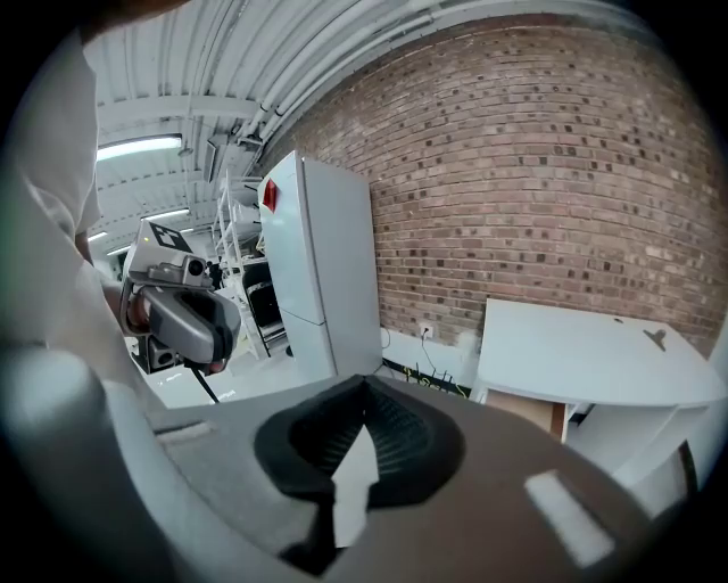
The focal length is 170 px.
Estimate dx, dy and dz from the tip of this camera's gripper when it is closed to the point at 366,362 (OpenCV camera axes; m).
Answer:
(0.029, 0.523, 1.190)

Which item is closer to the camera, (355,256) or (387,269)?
(355,256)

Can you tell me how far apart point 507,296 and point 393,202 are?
3.026 feet

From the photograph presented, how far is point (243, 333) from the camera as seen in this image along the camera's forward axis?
2.119 metres

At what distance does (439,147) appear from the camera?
0.777 m

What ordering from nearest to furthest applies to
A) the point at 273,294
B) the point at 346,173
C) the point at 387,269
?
the point at 346,173
the point at 387,269
the point at 273,294

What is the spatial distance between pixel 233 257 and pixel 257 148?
1717 mm

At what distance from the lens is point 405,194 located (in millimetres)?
1011

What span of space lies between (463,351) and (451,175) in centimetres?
109.1

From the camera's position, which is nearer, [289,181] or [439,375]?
[289,181]

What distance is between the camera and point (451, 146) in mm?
736

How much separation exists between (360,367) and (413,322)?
52.7 centimetres

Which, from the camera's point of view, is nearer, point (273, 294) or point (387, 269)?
point (387, 269)

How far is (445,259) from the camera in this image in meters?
0.972

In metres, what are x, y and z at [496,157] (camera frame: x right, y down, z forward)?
(0.679, -0.679, 0.614)

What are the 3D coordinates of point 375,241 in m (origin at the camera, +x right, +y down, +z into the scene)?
(0.090, -0.364, 1.268)

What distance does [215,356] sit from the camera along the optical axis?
9.9 centimetres

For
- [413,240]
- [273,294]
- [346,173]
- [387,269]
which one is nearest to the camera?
[346,173]

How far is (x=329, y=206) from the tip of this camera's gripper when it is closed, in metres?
0.920

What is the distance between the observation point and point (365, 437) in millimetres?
870

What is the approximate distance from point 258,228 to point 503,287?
2591 mm

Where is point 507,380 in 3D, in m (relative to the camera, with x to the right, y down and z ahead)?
(0.385, 0.244, 0.347)

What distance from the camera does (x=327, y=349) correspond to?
3.151 feet

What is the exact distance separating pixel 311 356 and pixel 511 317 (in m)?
1.184

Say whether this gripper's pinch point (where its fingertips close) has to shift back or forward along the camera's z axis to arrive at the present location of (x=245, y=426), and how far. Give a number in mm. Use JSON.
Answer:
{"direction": "back", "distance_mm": 61}

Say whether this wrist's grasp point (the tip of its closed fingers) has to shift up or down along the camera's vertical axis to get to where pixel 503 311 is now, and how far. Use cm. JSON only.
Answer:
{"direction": "down", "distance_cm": 4.8}

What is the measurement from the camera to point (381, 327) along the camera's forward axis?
1.443 m
